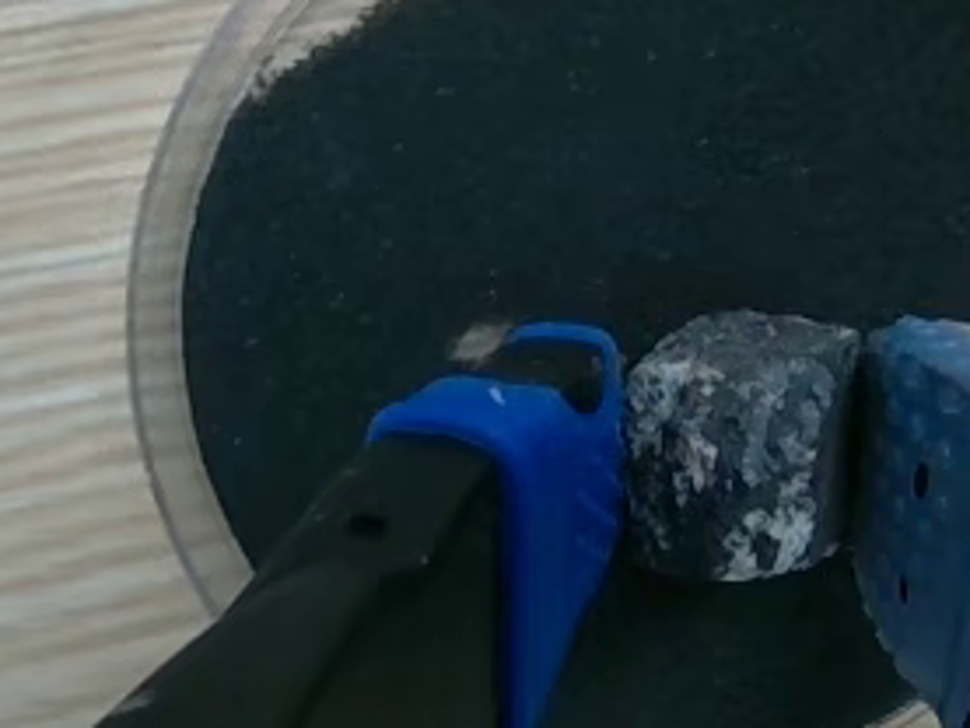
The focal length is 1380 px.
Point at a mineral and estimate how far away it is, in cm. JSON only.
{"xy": [723, 425], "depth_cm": 13.6}
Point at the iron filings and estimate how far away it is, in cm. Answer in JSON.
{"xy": [635, 113], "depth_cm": 12.9}
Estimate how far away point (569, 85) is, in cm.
12.9
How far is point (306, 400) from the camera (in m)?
0.130
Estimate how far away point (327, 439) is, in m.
0.130
